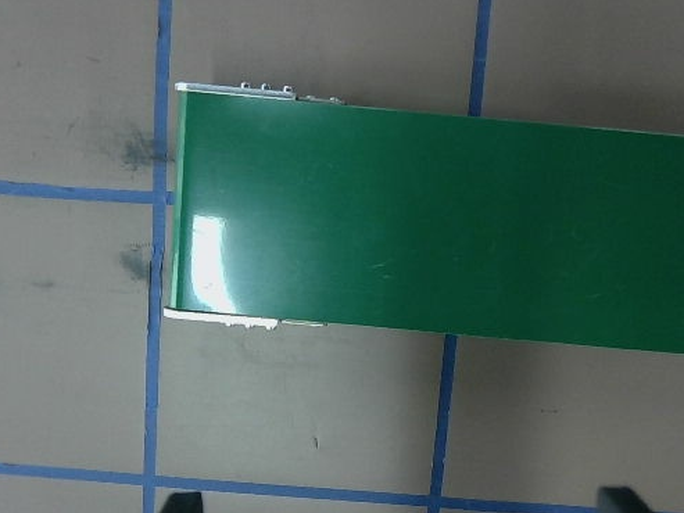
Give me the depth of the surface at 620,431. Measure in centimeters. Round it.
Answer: 53 cm.
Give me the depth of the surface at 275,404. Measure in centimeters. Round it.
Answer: 53 cm.
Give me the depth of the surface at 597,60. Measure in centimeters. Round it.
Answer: 49 cm.
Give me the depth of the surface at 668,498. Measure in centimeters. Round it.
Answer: 53 cm.
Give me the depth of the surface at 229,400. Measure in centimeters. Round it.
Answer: 53 cm.
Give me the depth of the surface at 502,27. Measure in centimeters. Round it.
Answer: 49 cm.
